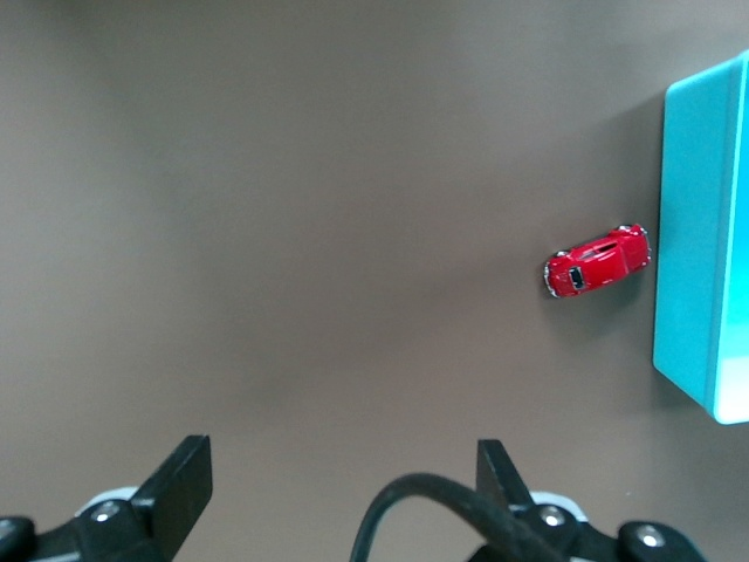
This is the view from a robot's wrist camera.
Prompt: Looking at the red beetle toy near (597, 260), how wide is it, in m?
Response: roughly 0.041 m

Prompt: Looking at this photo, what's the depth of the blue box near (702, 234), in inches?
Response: The depth is 13.9 in.

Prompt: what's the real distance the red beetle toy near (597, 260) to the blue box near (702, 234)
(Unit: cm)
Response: It comes to 7.8 cm.

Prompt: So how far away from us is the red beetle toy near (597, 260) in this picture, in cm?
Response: Looks like 38.0 cm.

